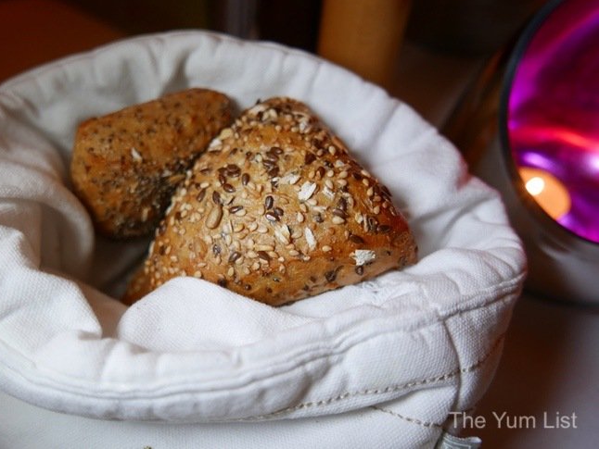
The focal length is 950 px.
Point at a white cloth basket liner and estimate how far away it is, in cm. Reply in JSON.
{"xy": [199, 323], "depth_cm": 31.8}
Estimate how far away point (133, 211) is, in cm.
38.7
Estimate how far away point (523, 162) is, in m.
0.393
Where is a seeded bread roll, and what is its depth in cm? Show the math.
Position in the image: (277, 214)
Edge pixels: (160, 225), (391, 203)
Apparent size = √((391 − 160)² + (225 − 203)²) = 232 px
True size ≈ 8.3 cm
Distance = focal length × true size ÷ apparent size = 950 × 8.3 ÷ 232 = 34.0 cm
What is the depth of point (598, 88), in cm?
39.2
